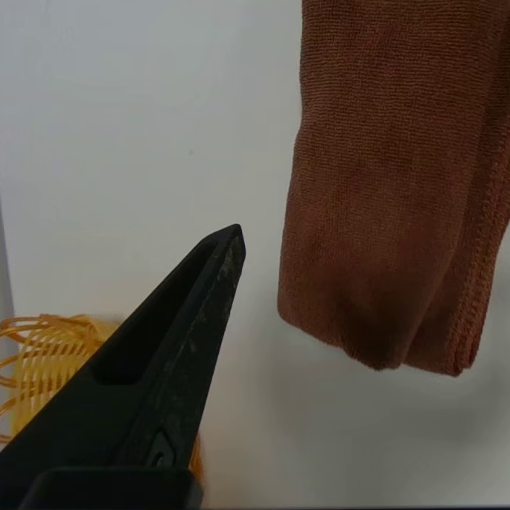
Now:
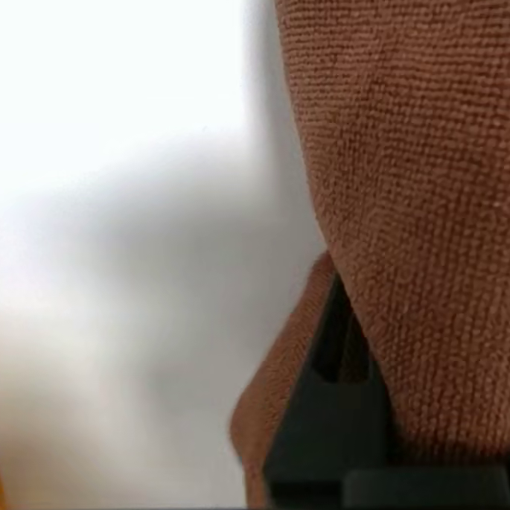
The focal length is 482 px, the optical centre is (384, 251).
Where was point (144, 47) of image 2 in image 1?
[271, 93]
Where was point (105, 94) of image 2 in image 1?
[251, 125]
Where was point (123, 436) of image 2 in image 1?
[268, 354]
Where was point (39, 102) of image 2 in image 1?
[217, 136]
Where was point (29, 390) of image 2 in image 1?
hidden
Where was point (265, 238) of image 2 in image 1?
hidden
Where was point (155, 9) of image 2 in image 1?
[276, 71]
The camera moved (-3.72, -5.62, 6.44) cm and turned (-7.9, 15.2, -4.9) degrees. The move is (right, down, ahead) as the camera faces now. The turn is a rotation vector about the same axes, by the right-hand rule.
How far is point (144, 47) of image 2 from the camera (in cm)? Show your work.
Match in image 1: (271, 93)
Lens distortion: small
Without the rotation = (271, 93) rotated by (7.9, -15.2, 4.9) degrees = (131, -24)
Disparity in y = -24 − 47 = -71 px
Pixels from centre = -24 − 251 = -275 px
Depth = (focal length × move down − pixels from centre × move ahead) / disparity = (482 × (-5.62) − (-275) × 6.44) / (-71) = (-2708.84 − (-1771)) / (-71) = -937.84 / (-71) = 13.2 cm
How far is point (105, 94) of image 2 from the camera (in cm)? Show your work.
Match in image 1: (251, 125)
Lens distortion: small
Without the rotation = (251, 125) rotated by (7.9, -15.2, 4.9) degrees = (104, 11)
Disparity in y = 11 − 94 = -83 px
Pixels from centre = 11 − 251 = -240 px
Depth = (focal length × move down − pixels from centre × move ahead) / disparity = (482 × (-5.62) − (-240) × 6.44) / (-83) = (-2708.84 − (-1545.6)) / (-83) = -1163.24 / (-83) = 14.0 cm
